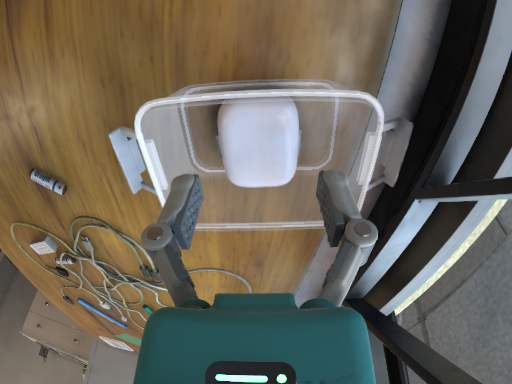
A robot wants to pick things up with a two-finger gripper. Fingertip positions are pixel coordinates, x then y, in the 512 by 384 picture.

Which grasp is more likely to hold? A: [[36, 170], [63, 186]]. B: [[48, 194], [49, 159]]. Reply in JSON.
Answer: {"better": "B", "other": "too_narrow"}

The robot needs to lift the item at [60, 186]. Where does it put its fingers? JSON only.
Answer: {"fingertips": [[26, 165], [74, 192]]}

